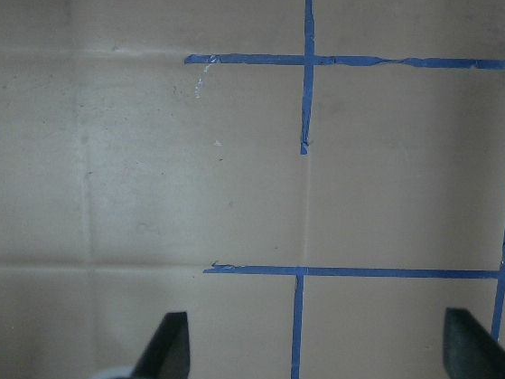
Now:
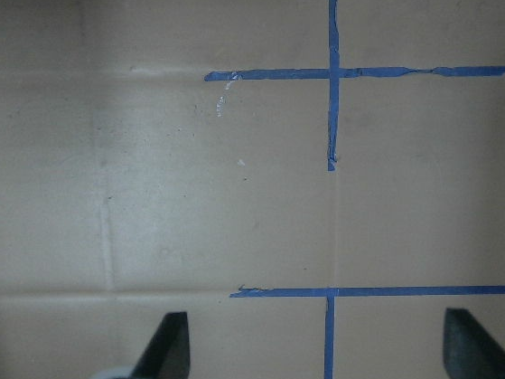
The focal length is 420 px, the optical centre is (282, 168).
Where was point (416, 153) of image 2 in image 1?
[386, 140]
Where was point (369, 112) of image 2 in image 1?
[341, 99]
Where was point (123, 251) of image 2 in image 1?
[102, 224]
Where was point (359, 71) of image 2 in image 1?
[332, 58]
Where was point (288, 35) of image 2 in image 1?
[266, 22]
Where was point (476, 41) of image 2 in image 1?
[446, 34]
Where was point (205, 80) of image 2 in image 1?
[185, 62]
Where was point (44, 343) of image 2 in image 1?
[24, 311]
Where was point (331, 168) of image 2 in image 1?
[304, 152]
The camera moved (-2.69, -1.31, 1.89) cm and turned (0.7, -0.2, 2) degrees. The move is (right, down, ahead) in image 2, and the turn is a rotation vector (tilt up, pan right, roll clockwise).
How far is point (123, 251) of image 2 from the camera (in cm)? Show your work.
Match in image 1: (102, 224)
Lens distortion: small
Corrected for the turn = (102, 224) rotated by (-0.7, 0.2, -2) degrees = (106, 235)
Parallax in x = 106 - 123 = -17 px
Pixels from centre = 106 - 282 = -176 px
Depth = (focal length · move right - pixels from centre · move ahead) / parallax = (420 · (-2.69) - (-176) · 1.89) / (-17) = (-1129.8 - (-332.64)) / (-17) = -797.16 / (-17) = 46.9 cm
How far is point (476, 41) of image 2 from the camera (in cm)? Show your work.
Match in image 1: (446, 34)
Lens distortion: small
Corrected for the turn = (446, 34) rotated by (-0.7, 0.2, -2) degrees = (442, 34)
Parallax in x = 442 - 476 = -34 px
Pixels from centre = 442 - 282 = 160 px
Depth = (focal length · move right - pixels from centre · move ahead) / parallax = (420 · (-2.69) - 160 · 1.89) / (-34) = (-1129.8 - 302.4) / (-34) = -1432.2 / (-34) = 42.1 cm
